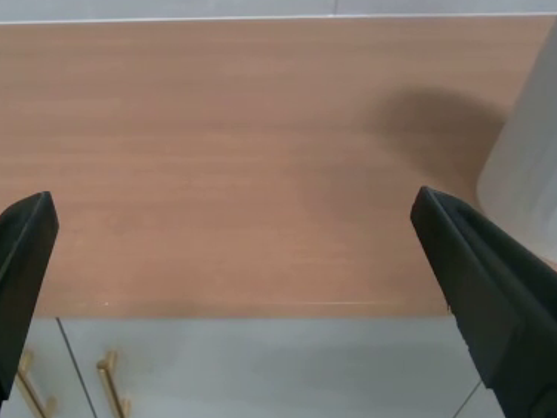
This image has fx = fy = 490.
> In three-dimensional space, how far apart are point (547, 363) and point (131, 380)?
41 cm
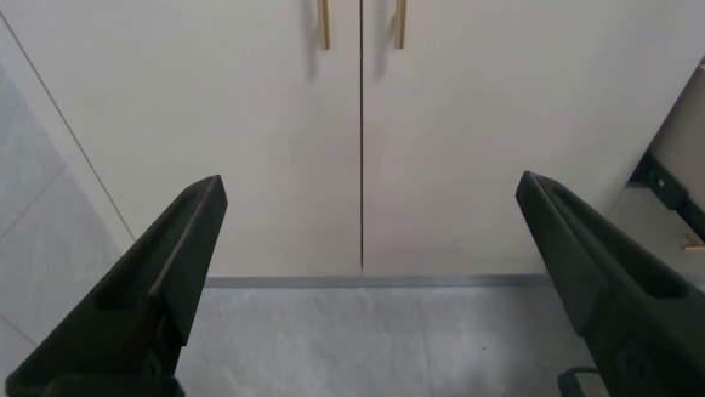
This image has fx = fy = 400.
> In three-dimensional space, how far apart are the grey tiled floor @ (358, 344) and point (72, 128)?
63 cm
